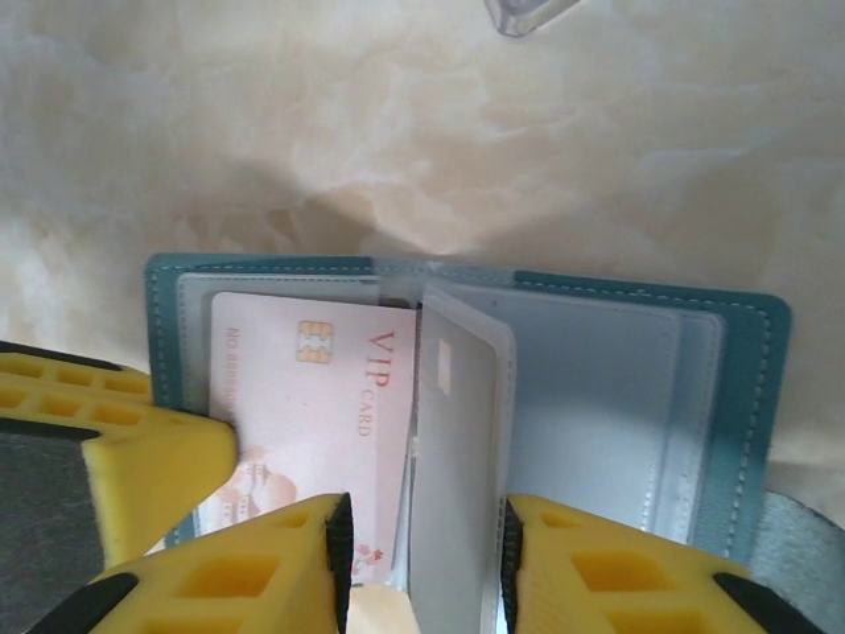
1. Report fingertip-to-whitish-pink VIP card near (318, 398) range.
roughly 55 mm
